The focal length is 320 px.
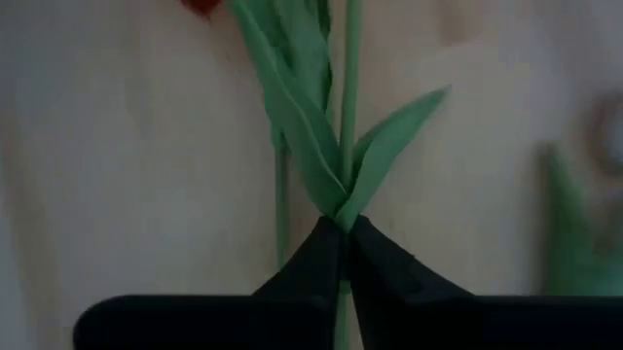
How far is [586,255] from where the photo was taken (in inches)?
5.42

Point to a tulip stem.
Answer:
[340, 210]

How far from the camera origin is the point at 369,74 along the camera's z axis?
0.15 metres

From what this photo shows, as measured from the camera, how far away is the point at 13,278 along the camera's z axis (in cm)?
13.7

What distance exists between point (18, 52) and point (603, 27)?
279mm

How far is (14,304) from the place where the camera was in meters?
0.14

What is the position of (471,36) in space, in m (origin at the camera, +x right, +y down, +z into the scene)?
(0.075, -0.067, 0.149)

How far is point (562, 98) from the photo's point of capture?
5.73 inches

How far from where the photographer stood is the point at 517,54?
0.15 meters

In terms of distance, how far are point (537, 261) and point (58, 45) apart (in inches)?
9.55

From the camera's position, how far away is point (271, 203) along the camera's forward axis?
140 mm

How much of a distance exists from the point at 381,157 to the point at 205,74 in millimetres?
90

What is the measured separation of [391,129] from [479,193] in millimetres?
49

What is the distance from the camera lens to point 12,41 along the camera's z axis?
0.15m

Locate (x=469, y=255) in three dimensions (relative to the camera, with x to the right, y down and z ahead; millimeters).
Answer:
(69, 35, 138)
